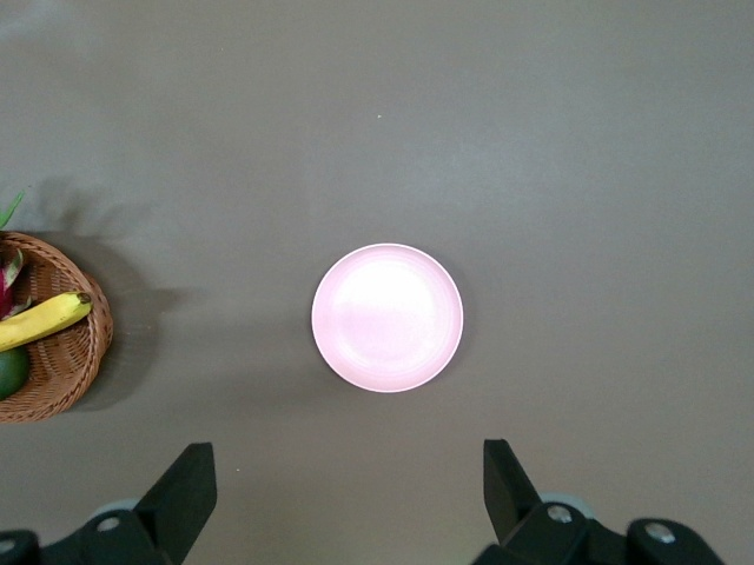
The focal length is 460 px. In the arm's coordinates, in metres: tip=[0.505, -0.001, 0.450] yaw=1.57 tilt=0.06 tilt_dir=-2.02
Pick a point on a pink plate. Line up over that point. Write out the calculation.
Pink plate: pixel (385, 311)
Going straight down, the gripper lands at: (386, 298)
Gap right in the image ≈ -0.002 m
Gap up in the image ≈ -0.016 m
Image right, in the arm's axes = (cos(yaw), sin(yaw)) = (cos(1.57), sin(1.57)) = (0.001, 1.000)
Image up, in the arm's axes = (-sin(yaw), cos(yaw)) = (-1.000, 0.001)
Move = gap right * image right + gap up * image up = -0.002 * (0.001, 1.000) + (-0.016) * (-1.000, 0.001) = (0.016, -0.002) m
New position = tip + move = (0.505, -0.001) + (0.016, -0.002) = (0.521, -0.003) m
Distance to move = sqrt(0.016^2 + (-0.002)^2) = 0.016 m
Lined up before moving (within 0.02 m)? 0.016 < 0.02, so yes
